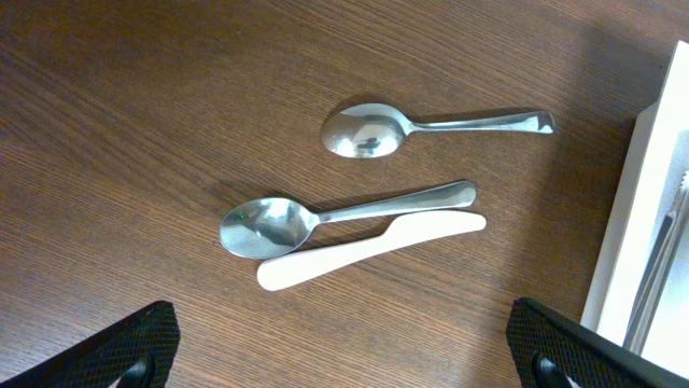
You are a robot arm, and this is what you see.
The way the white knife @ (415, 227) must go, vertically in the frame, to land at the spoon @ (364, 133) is up.
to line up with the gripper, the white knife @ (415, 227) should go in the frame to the left.
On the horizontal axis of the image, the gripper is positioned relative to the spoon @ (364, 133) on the left.
